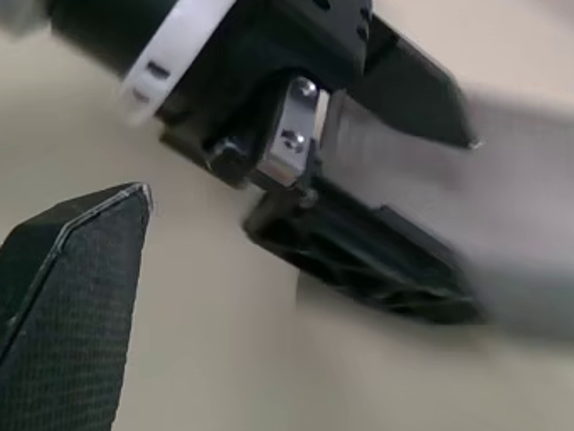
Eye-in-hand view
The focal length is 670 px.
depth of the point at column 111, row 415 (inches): 3.4
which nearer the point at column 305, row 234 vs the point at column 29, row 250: point at column 29, row 250
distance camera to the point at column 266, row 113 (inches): 6.7
